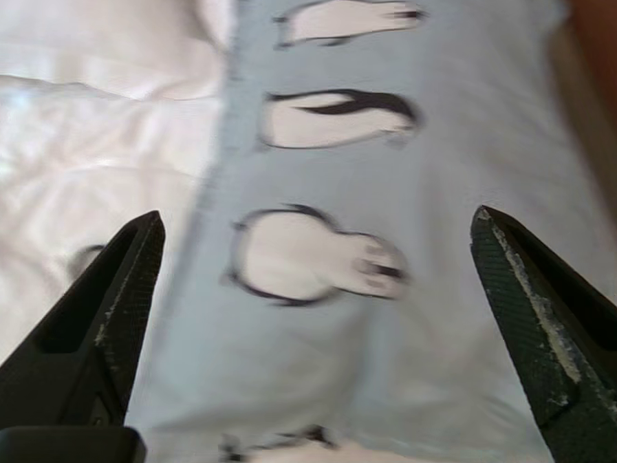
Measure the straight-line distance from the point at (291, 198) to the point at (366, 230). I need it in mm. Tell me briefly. Estimated: 60 mm.
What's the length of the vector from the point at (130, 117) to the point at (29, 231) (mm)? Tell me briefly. roughly 219 mm
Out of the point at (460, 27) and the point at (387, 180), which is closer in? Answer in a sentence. The closer one is the point at (387, 180).
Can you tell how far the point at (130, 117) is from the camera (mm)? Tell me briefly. Somewhere near 649 mm.
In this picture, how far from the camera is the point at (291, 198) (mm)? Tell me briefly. 320 mm or so.
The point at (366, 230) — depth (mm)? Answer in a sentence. The camera is 298 mm from the point at (366, 230).
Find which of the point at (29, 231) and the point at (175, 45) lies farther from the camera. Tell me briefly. Probably the point at (175, 45).
